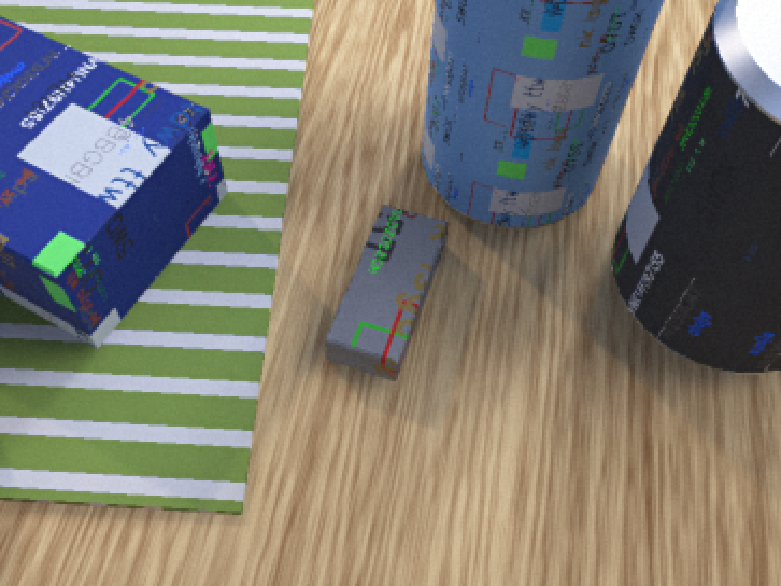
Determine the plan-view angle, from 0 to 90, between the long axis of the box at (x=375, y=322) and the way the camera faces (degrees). 16°
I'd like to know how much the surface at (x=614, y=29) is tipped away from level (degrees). 90°
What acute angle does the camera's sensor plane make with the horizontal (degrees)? 31°
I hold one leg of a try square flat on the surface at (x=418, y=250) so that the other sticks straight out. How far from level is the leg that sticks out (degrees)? 90°
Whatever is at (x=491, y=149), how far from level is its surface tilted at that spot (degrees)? 90°
